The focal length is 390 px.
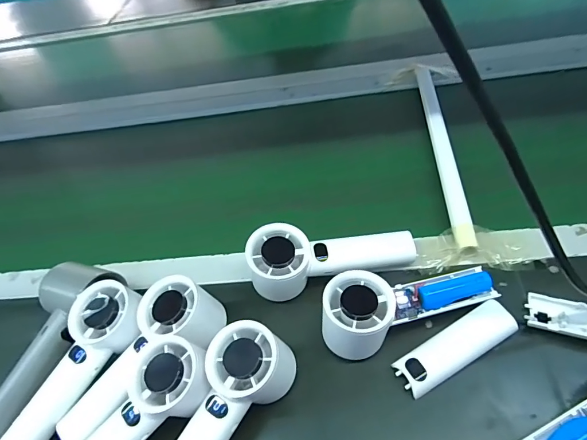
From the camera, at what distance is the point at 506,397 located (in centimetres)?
28.1

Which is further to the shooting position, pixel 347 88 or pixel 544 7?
pixel 544 7

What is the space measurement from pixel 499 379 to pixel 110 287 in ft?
1.118

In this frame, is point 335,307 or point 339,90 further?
point 339,90

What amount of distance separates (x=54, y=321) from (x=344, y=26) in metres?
1.176

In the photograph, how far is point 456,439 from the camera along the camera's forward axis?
0.271m

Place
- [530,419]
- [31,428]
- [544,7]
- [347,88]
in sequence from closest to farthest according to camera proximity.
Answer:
[530,419] → [31,428] → [347,88] → [544,7]

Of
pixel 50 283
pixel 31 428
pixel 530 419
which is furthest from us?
pixel 50 283

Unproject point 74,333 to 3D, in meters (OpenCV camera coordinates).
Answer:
(-0.187, 0.100, 0.344)

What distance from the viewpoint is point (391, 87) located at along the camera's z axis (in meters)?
0.607

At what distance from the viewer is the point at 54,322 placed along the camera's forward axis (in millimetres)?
371

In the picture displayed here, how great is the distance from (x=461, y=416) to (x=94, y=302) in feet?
1.058

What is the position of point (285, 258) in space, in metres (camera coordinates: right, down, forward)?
(-0.006, 0.037, 0.349)

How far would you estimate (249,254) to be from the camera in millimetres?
348

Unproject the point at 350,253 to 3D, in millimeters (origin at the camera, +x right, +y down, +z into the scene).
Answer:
(57, 34, 371)

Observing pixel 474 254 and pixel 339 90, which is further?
pixel 339 90

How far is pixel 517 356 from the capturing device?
0.980ft

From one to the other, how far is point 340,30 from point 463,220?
1046mm

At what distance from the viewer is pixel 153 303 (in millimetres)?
340

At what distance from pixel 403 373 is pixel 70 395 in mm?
280

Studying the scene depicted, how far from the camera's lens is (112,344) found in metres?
0.349

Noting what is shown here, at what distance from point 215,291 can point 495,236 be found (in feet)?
0.940

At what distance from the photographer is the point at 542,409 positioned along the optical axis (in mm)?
269
